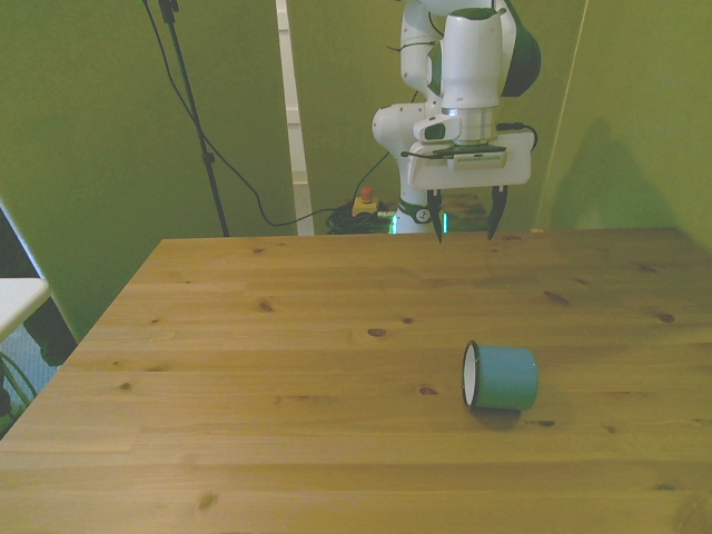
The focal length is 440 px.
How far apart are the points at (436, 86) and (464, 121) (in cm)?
9.0
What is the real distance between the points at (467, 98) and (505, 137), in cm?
9.7
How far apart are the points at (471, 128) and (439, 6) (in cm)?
32.3
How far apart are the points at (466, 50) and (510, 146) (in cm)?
16.1
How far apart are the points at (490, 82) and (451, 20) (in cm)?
10.3
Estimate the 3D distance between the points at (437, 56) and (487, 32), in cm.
9.3
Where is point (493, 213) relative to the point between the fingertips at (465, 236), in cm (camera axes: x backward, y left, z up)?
3.2, -3.9, 3.7
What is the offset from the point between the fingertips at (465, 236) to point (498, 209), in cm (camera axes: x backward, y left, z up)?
3.5, -4.7, 4.3
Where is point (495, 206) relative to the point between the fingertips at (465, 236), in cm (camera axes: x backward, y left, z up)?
3.8, -4.1, 4.8
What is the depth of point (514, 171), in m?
0.700
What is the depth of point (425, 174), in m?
0.706
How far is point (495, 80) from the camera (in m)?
0.629
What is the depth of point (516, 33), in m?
0.699
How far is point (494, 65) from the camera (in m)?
0.616
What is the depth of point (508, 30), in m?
0.717
